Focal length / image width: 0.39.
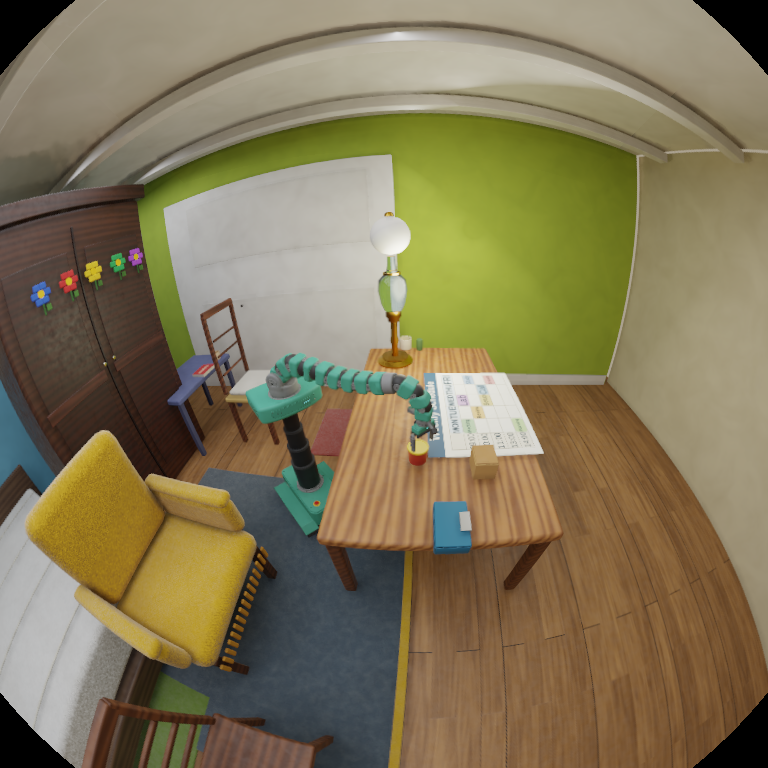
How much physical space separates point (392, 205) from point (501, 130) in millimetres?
1380

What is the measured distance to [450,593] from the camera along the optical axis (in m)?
1.427

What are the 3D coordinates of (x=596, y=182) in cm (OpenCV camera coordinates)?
(223.1, -211.6, 203.4)

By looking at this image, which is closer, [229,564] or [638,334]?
[229,564]

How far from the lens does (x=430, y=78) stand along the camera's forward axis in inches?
49.79

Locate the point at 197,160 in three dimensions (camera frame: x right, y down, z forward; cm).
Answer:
(-211.0, -252.9, 220.7)

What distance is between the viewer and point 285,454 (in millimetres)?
2556

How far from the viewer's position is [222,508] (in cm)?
120.3

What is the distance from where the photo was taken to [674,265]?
1.785 meters

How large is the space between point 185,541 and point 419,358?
210.2 centimetres

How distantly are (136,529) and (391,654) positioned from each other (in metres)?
1.494

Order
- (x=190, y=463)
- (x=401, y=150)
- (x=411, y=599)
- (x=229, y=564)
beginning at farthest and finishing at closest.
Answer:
(x=190, y=463) > (x=401, y=150) > (x=411, y=599) > (x=229, y=564)

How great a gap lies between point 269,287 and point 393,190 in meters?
1.644

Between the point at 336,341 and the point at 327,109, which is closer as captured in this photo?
the point at 327,109

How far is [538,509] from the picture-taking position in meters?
1.097

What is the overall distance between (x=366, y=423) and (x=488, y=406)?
2.482ft

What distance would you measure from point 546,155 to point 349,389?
296.9cm

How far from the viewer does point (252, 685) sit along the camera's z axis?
0.877 m

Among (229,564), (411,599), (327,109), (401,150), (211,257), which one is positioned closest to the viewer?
(229,564)

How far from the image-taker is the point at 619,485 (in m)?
1.884

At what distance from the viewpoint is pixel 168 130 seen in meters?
1.284

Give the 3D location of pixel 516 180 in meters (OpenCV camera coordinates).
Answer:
(1.287, -1.977, 2.210)

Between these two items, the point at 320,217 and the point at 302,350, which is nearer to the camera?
the point at 320,217
